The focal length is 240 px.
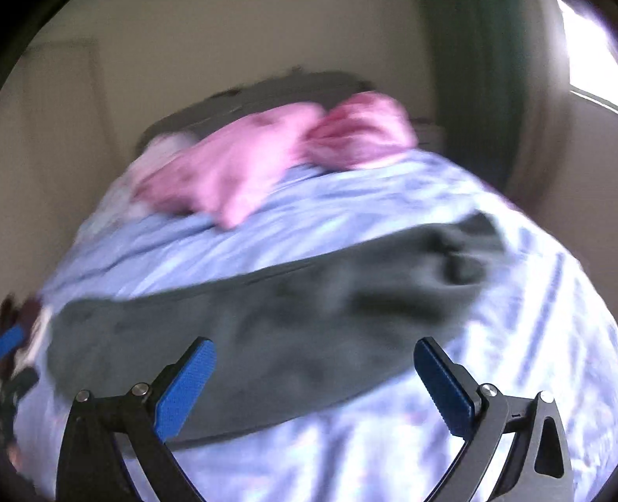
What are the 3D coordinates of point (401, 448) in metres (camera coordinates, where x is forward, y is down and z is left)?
(0.143, 0.167, -0.079)

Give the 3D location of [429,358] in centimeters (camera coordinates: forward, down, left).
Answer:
(8.6, 4.5, -5.1)

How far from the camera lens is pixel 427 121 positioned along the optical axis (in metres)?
1.715

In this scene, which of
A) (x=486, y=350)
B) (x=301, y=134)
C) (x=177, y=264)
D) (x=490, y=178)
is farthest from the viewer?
(x=490, y=178)

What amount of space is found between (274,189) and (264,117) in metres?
0.267

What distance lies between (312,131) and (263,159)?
22.5cm

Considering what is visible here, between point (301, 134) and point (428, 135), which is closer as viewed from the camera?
point (301, 134)

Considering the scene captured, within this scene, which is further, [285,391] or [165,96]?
[165,96]

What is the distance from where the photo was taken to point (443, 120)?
1.503 m

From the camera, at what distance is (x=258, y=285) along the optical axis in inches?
12.43

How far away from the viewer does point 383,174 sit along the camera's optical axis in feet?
1.773

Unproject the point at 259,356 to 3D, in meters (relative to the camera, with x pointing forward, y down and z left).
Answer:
(0.225, 0.107, 0.051)

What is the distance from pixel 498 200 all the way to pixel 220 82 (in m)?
1.977

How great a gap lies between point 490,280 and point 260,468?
0.341 metres

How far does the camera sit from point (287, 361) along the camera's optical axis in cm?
21.7

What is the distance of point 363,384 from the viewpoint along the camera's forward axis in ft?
0.647

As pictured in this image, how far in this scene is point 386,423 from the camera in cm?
16.5

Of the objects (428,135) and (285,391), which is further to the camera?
(428,135)

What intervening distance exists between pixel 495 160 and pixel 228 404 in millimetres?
1665

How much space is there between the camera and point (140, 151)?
1.491 meters

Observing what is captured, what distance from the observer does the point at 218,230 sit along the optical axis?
1.503ft

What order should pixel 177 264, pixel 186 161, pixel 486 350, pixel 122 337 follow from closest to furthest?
pixel 486 350 < pixel 122 337 < pixel 177 264 < pixel 186 161

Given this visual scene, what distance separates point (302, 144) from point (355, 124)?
0.519 ft
